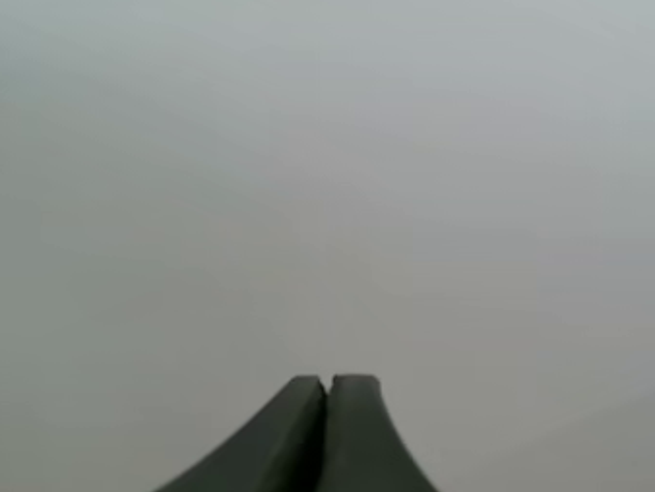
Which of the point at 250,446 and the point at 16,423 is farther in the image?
the point at 16,423

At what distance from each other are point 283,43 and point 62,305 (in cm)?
22.5

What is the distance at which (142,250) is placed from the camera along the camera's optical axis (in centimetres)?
48.5

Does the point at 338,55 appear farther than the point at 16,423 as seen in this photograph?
No

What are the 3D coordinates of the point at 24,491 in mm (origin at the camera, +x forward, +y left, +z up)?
(566, 211, -172)

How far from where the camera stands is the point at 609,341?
1.447 feet

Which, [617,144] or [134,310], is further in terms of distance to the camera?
[134,310]

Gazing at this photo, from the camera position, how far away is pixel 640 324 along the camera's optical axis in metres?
0.434

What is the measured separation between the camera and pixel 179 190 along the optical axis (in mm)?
468

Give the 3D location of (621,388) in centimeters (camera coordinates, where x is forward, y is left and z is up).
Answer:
(44.9, -18.1, -8.8)

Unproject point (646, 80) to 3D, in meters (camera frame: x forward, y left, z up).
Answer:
(0.393, -0.176, 0.092)

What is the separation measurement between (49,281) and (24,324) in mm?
37

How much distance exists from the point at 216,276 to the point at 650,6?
300 mm

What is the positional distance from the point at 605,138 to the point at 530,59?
0.062m

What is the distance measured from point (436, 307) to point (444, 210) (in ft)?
0.202

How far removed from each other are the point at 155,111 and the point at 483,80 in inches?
7.62

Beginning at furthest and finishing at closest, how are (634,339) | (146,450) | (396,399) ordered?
(146,450) → (396,399) → (634,339)

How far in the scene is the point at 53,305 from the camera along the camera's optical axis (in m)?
0.510

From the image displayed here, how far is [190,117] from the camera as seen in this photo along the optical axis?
1.484 feet

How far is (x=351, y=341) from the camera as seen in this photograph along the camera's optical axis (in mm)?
476

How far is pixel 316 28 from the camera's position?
1.384ft

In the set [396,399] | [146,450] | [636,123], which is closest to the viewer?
[636,123]

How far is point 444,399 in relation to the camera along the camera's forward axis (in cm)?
47.5
